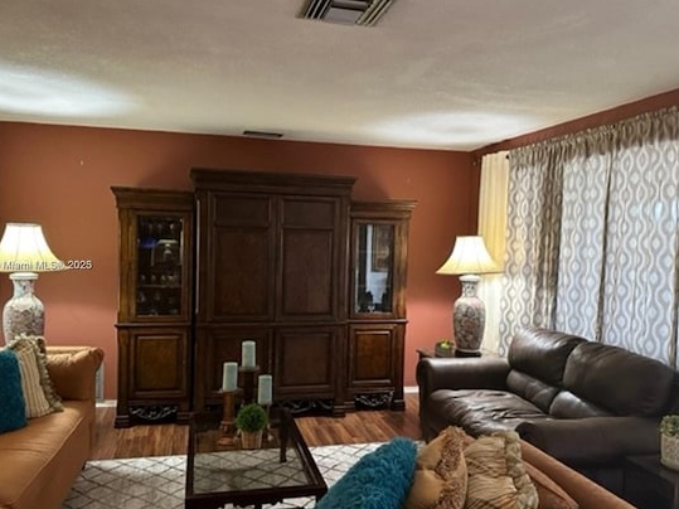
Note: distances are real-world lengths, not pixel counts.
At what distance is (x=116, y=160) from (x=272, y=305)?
71.8 inches

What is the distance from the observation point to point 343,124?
4428 millimetres

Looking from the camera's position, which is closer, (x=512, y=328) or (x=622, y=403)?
(x=622, y=403)

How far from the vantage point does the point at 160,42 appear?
2.61 metres

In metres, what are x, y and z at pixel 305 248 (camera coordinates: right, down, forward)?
(-0.28, -0.05, 4.68)

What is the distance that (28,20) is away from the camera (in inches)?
93.8

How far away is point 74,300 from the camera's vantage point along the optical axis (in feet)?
15.7

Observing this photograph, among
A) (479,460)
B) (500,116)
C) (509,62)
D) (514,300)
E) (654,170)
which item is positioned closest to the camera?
(479,460)

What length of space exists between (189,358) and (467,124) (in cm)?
283

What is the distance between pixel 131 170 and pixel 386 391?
2.91 metres

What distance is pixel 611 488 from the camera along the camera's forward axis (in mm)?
2809

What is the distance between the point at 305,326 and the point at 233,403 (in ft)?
4.81

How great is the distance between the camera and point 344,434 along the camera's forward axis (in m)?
4.34

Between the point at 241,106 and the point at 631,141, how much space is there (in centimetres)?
250

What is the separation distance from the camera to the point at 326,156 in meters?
5.28

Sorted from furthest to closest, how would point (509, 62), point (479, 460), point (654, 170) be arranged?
point (654, 170)
point (509, 62)
point (479, 460)

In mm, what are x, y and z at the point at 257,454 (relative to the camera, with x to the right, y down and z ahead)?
(-410, 1000, 2822)

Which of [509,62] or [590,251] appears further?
[590,251]

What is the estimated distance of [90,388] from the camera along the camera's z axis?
3.48 m

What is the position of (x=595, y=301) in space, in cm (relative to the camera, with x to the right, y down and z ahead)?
(171, 32, 381)

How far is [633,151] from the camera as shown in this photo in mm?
3500

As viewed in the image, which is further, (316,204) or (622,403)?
(316,204)

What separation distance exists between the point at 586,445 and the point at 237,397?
1956mm
